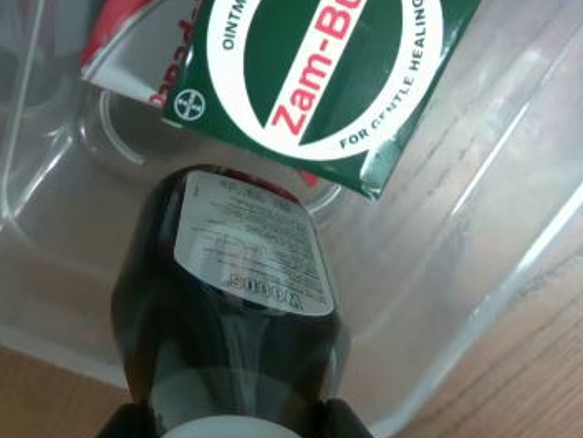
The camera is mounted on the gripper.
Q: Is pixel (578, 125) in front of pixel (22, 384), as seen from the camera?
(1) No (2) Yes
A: (2)
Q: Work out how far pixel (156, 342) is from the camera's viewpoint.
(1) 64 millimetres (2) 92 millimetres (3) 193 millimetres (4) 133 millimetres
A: (2)
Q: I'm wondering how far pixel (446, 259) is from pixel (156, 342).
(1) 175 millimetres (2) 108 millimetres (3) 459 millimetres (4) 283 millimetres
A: (1)
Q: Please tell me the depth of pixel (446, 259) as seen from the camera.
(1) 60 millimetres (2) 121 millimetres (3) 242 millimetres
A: (3)
